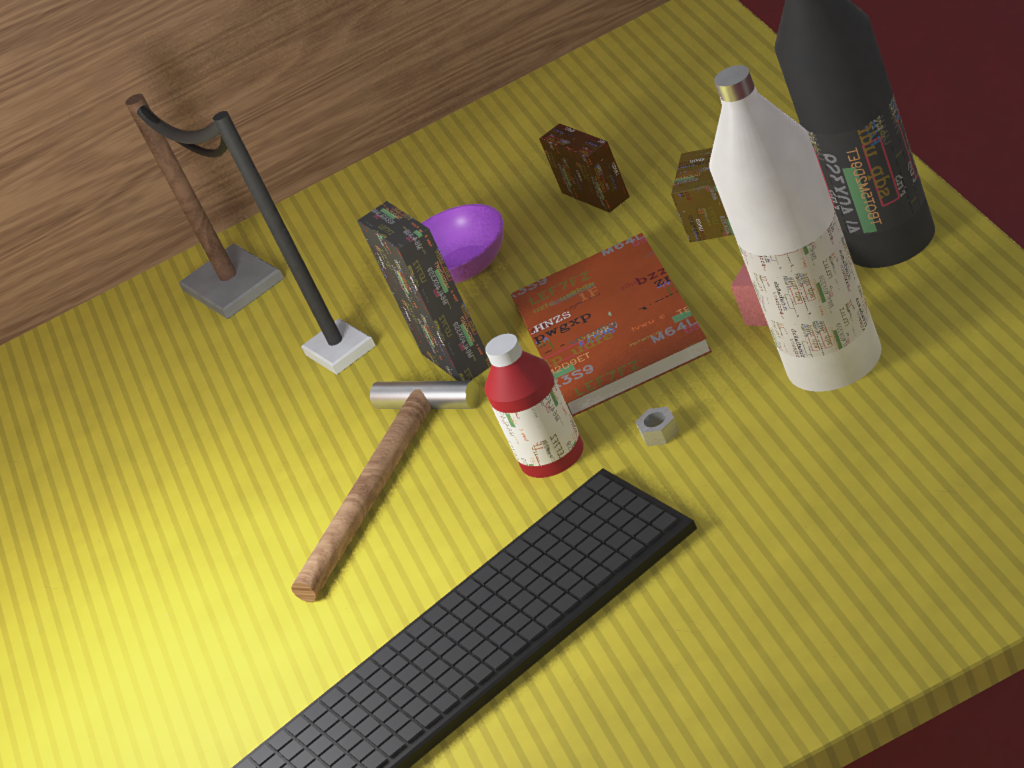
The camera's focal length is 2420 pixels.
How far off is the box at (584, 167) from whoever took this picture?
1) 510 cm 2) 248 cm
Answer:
2) 248 cm
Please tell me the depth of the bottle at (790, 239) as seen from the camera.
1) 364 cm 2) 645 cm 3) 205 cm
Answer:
3) 205 cm
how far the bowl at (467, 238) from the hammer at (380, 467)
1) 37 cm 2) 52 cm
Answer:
1) 37 cm
